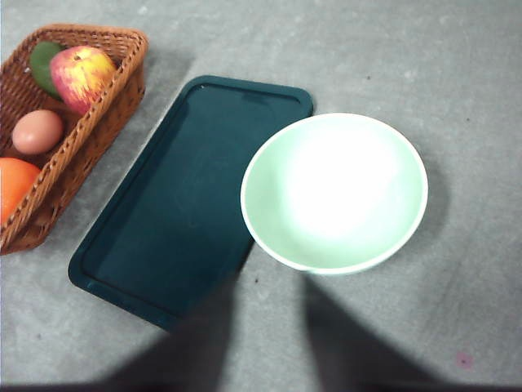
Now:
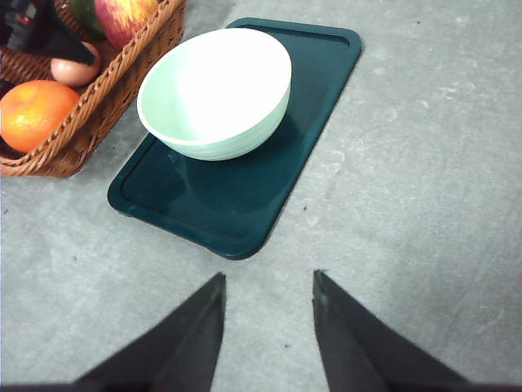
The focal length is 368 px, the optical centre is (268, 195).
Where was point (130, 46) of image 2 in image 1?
[84, 119]
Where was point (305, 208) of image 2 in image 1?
[256, 281]
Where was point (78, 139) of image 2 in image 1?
[38, 215]
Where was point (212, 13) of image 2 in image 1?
[173, 67]
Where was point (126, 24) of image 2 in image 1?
[82, 94]
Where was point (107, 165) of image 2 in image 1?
[69, 236]
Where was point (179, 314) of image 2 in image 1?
on the gripper
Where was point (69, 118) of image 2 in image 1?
[25, 200]
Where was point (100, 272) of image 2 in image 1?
[62, 351]
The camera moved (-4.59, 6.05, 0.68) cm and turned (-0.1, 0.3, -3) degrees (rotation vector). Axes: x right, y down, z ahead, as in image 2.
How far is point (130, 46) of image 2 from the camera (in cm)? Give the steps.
Same point in image 1: (84, 119)
Lens distortion: small
Corrected for the turn = (84, 119) rotated by (0.1, -0.3, 3) degrees = (86, 109)
Disparity in y = 109 - 46 = 63 px
Pixels from centre = 109 - 195 = -86 px
Depth = (focal length × move down - pixels from centre × move ahead) / disparity = (368 × 6.05 - (-86) × 0.68) / 63 = (2226.4 - (-58.48)) / 63 = 2284.88 / 63 = 36.3 cm
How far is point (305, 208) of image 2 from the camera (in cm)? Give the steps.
Same point in image 1: (256, 281)
Lens distortion: small
Corrected for the turn = (256, 281) rotated by (0.1, -0.3, 3) degrees = (250, 280)
Disparity in y = 280 - 208 = 72 px
Pixels from centre = 280 - 195 = 85 px
Depth = (focal length × move down - pixels from centre × move ahead) / disparity = (368 × 6.05 - 85 × 0.68) / 72 = (2226.4 - 57.8) / 72 = 2168.6 / 72 = 30.1 cm
